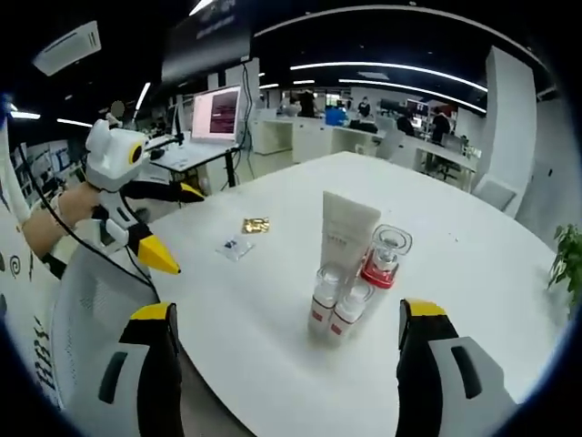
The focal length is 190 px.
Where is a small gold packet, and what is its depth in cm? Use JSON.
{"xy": [251, 225], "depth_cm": 47.0}
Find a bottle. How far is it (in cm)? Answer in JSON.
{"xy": [330, 275], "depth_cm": 18.5}
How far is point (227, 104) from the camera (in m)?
0.620
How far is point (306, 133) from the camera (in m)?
2.712
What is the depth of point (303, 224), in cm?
47.1
